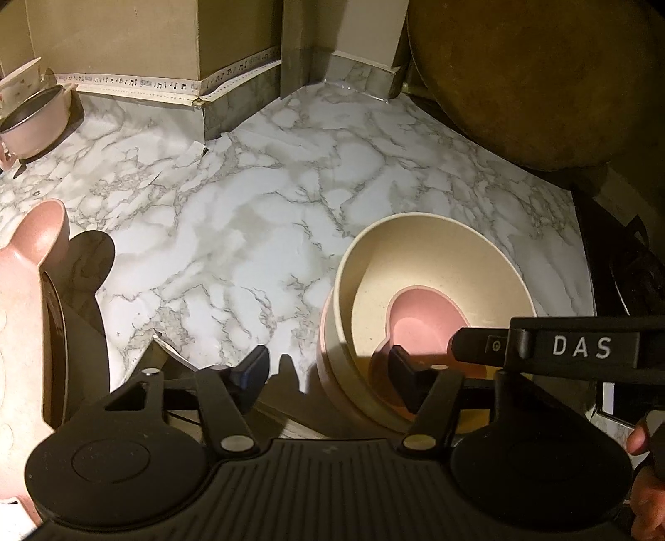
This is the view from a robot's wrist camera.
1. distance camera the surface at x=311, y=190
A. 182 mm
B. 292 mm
B
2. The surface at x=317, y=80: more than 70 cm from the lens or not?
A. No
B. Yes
A
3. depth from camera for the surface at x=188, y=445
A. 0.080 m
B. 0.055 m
B
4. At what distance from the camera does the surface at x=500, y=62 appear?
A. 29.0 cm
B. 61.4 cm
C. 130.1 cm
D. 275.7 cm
A
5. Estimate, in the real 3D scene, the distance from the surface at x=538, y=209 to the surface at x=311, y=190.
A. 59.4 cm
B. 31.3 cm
B
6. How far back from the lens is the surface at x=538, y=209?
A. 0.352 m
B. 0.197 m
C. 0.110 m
A
